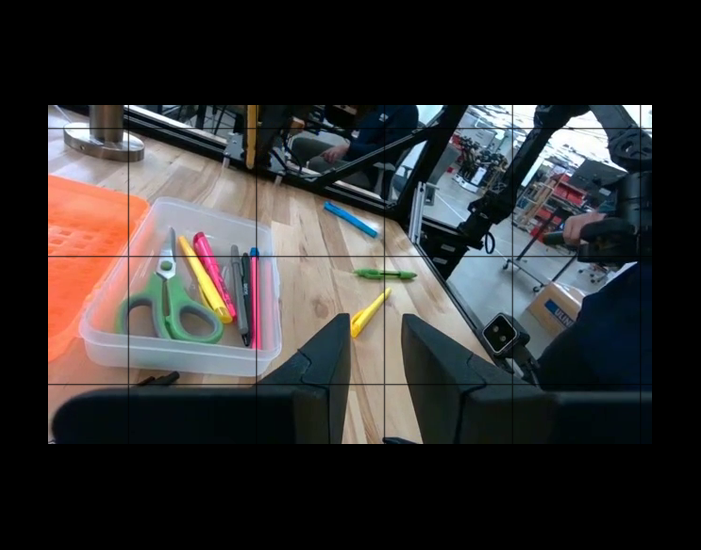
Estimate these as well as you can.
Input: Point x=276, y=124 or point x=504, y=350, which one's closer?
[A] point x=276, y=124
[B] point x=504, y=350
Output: A
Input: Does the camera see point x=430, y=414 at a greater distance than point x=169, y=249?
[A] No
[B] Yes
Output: A
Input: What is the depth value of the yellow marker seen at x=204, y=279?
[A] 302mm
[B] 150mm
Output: A
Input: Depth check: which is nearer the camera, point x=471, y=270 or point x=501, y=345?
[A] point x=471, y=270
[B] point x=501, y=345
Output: B
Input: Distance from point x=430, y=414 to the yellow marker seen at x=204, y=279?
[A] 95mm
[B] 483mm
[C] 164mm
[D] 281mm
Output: D
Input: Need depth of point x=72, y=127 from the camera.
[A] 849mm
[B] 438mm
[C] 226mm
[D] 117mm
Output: B
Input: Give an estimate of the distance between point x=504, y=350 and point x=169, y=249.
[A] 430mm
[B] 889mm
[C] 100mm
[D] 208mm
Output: A
